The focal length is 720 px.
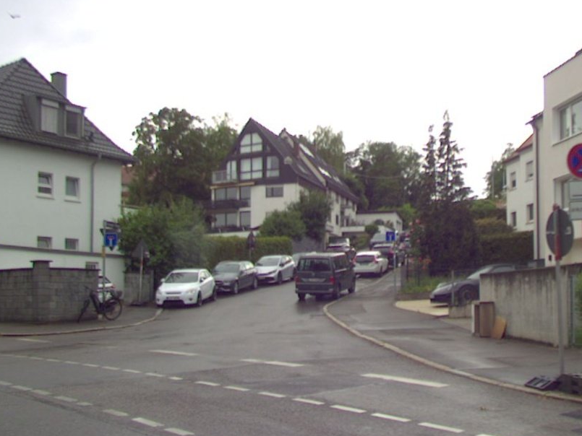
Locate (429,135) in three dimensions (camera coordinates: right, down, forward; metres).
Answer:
(6.96, -4.02, 36.34)

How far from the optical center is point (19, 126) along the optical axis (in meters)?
33.3

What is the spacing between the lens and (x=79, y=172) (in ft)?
116

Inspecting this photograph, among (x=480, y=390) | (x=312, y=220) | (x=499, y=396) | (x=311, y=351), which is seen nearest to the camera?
(x=499, y=396)

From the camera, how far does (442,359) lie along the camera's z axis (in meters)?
12.3

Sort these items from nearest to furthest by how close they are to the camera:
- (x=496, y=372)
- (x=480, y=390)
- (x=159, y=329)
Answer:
(x=480, y=390) → (x=496, y=372) → (x=159, y=329)

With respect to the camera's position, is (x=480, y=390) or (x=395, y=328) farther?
(x=395, y=328)

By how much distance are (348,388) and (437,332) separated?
994cm

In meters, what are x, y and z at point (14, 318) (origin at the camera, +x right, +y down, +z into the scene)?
(-8.87, 3.19, 23.55)

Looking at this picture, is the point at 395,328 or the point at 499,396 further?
the point at 395,328

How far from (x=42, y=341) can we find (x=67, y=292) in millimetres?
4437

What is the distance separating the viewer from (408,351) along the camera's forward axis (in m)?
13.6

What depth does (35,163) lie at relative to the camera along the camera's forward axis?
3351 cm

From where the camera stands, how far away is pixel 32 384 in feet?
34.4

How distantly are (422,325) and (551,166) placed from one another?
47.4ft

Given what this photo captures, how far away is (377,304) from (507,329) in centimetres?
1450

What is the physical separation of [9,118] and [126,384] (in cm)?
2576

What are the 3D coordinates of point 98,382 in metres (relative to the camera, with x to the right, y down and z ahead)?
(-2.90, 2.43, 10.93)

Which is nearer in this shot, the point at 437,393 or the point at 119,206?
the point at 437,393

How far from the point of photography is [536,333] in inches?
568

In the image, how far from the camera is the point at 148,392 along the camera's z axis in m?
9.62

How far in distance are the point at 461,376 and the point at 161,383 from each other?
4338 millimetres

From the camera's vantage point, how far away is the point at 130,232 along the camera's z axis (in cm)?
3223
